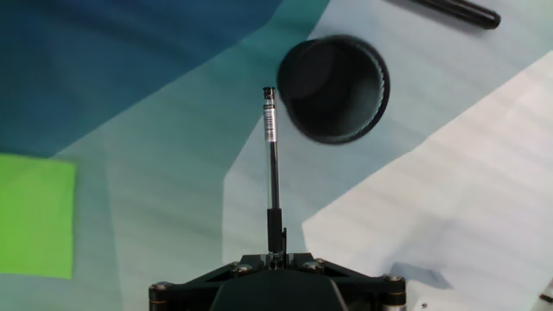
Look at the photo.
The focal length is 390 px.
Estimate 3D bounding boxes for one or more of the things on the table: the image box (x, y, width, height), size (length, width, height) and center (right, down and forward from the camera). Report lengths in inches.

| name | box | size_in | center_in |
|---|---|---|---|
| black cylindrical cup | [277, 35, 113, 109] | [3.5, 3.4, 3.8] | [1.8, -2.7, 14.8] |

